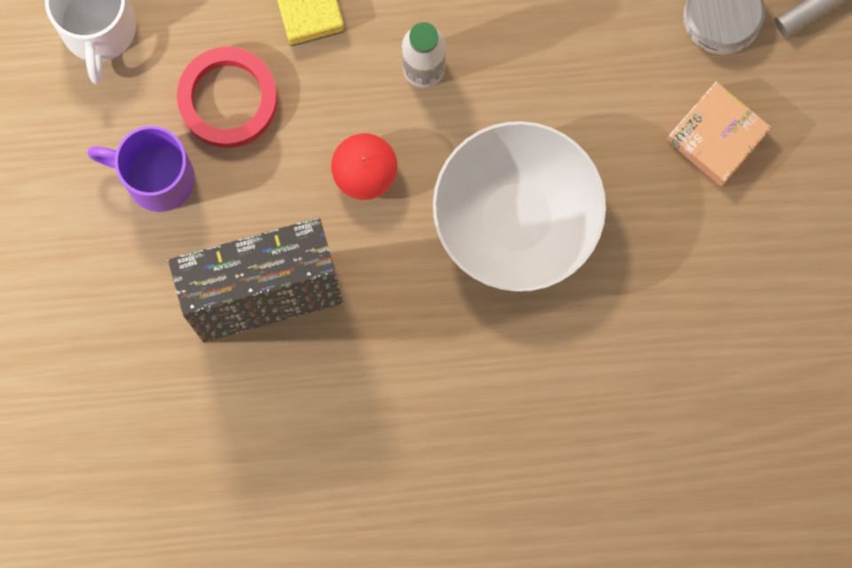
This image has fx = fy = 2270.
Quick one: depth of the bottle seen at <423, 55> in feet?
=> 7.7
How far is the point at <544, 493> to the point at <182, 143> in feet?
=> 1.8
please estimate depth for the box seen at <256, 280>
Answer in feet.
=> 7.3
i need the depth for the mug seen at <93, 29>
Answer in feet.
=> 8.1
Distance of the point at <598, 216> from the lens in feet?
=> 7.8
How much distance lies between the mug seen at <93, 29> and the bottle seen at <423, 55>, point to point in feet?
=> 1.2
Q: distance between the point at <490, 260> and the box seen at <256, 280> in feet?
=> 1.0
